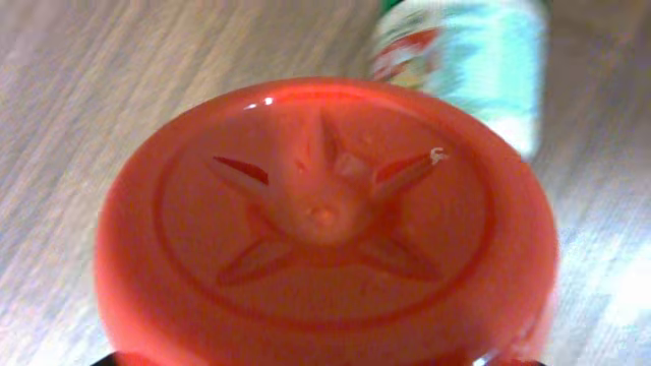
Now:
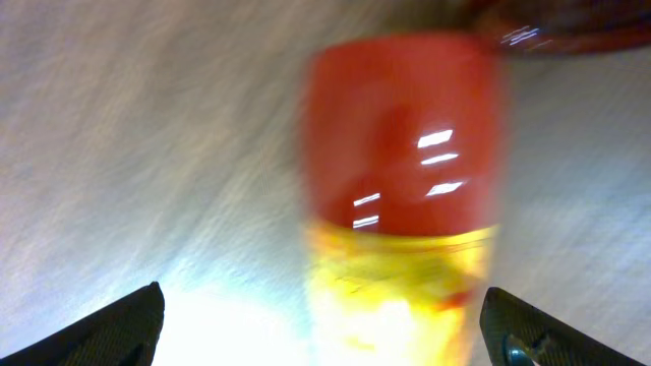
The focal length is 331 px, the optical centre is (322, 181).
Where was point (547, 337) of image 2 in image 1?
on the gripper
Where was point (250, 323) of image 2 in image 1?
out of view
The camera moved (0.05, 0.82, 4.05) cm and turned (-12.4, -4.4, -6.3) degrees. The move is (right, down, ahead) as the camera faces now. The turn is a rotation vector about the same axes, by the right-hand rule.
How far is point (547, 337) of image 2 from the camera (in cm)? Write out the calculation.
Match in image 1: it moves with the camera, so can't triangulate
Estimated depth: about 6.7 cm
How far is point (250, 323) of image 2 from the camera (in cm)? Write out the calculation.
Match in image 1: out of view, so can't triangulate
Estimated depth: about 15.3 cm
